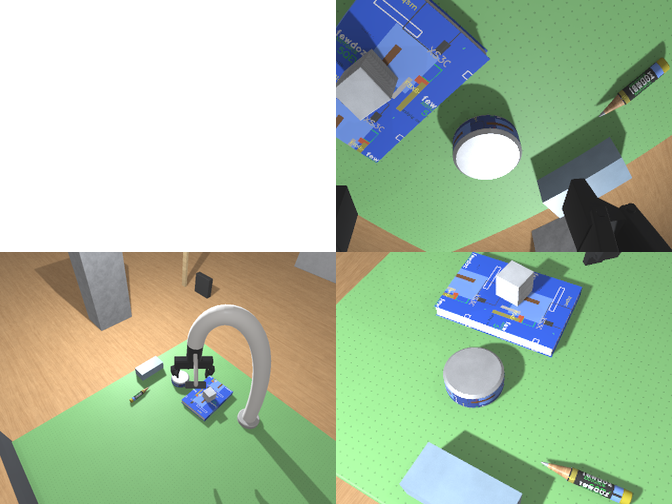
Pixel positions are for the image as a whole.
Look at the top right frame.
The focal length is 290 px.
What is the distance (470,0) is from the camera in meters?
0.260

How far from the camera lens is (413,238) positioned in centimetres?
50.1

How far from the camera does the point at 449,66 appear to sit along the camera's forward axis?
27.7 cm

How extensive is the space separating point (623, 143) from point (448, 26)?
0.310m

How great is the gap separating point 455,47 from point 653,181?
214.4 centimetres

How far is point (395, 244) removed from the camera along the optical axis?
2046mm

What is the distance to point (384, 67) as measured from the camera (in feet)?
0.851

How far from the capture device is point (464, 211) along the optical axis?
46.2 centimetres

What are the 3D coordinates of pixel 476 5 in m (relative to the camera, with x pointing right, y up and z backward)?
(-0.024, 0.119, -0.264)

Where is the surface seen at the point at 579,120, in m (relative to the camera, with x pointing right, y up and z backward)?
(0.102, 0.008, -0.373)

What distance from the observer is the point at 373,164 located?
373mm

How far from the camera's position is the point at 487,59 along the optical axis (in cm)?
27.9
